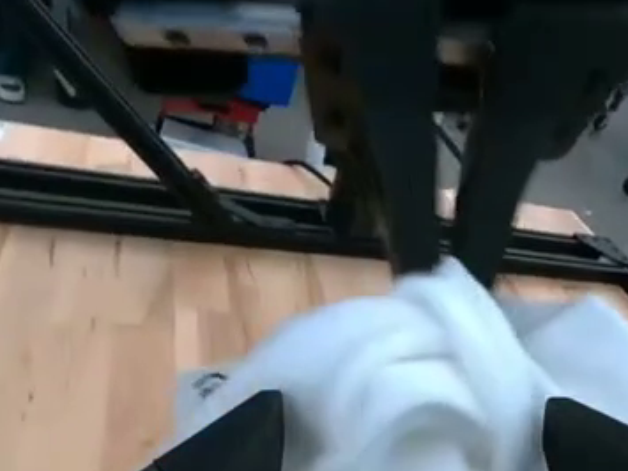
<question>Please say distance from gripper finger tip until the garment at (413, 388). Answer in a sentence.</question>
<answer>The straight-line distance between the gripper tips and the garment at (413, 388) is 14 mm.</answer>
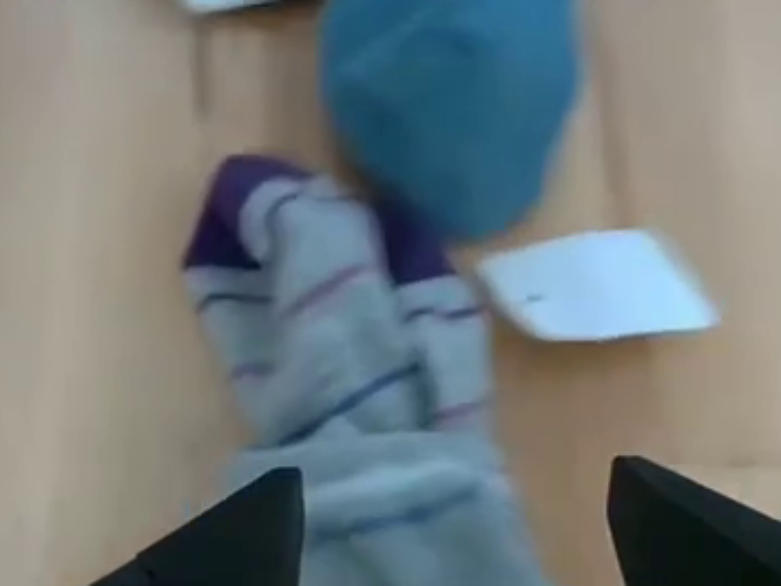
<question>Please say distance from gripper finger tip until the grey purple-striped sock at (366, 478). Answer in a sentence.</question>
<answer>The straight-line distance between the gripper tips and the grey purple-striped sock at (366, 478) is 16 mm.</answer>
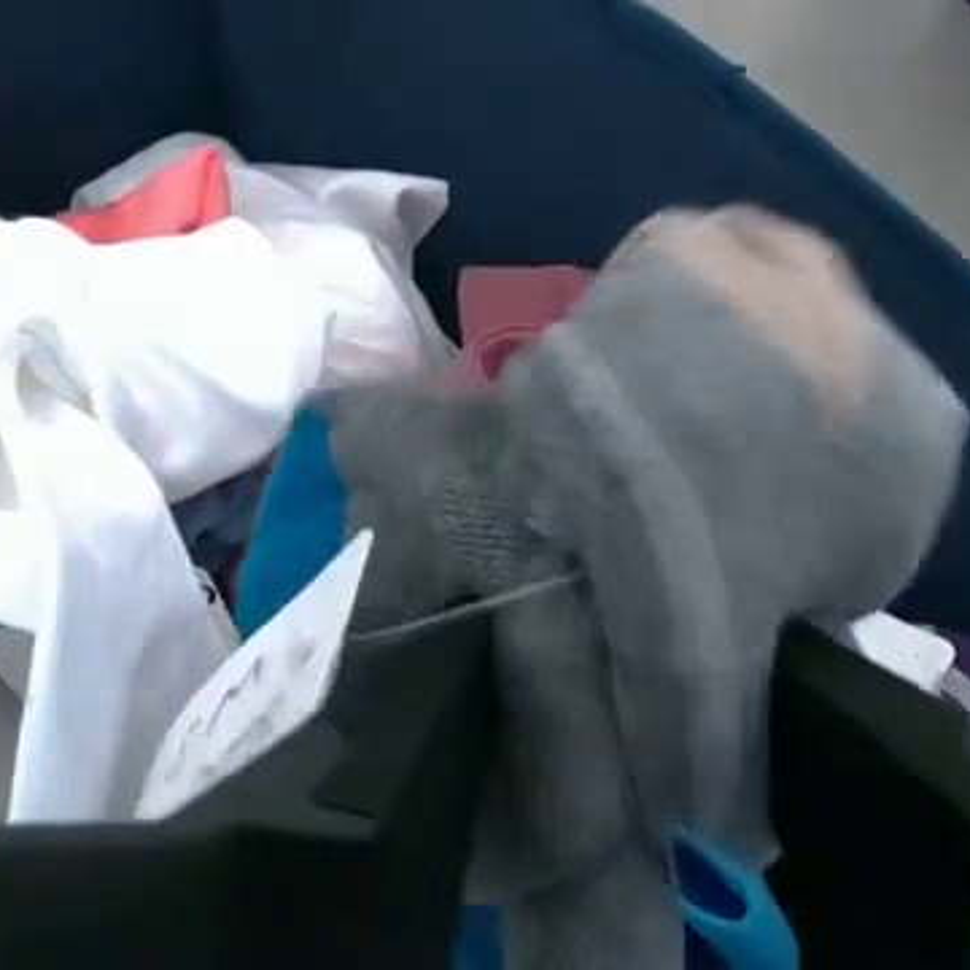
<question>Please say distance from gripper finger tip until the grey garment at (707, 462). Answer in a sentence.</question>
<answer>The straight-line distance between the gripper tips and the grey garment at (707, 462) is 34 mm.</answer>
